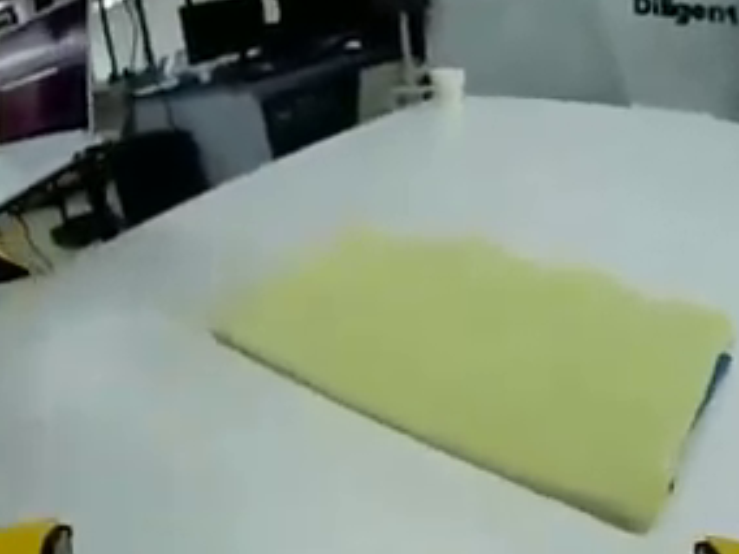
Measure the straight-line distance from point column 336, row 235 to point column 360, row 227. [inches]
1.1 in
how far between point column 308, row 503 and point column 399, row 32
[inches]
109.2 in
Give the depth of point column 550, row 89 relative to the camera. [inches]
51.2 in
